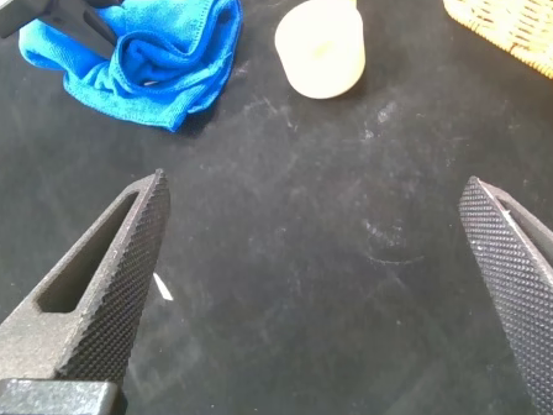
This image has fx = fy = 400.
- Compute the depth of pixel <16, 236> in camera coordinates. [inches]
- 12.1 inches.
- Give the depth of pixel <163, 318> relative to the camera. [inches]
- 9.9 inches.
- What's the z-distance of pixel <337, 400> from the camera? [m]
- 0.209 meters.
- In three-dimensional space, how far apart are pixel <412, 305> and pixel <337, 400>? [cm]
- 6.4 centimeters.
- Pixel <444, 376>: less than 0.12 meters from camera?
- Nope.
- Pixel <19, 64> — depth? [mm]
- 379 millimeters.
